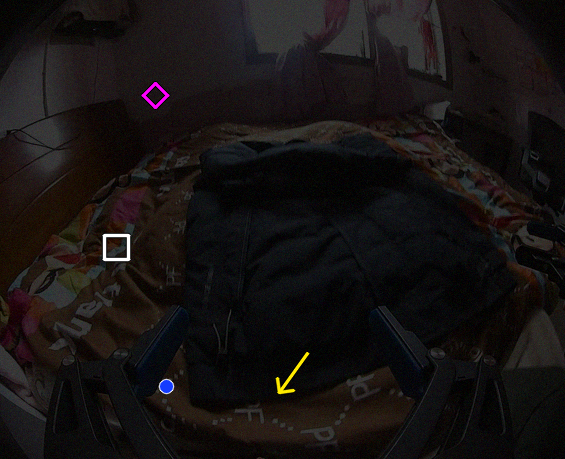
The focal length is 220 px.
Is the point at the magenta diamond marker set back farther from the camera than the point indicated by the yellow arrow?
Yes
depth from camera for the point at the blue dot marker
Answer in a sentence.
The camera is separated from the point at the blue dot marker by 16.8 cm.
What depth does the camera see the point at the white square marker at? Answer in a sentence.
Looking through the camera, the point at the white square marker is about 43.5 cm away.
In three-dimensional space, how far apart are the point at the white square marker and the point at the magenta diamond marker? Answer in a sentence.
The estimated distance from the point at the magenta diamond marker to the point at the white square marker is 120.2 cm.
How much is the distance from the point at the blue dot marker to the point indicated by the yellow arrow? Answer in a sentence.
The point at the blue dot marker and the point indicated by the yellow arrow are 11.6 cm apart.
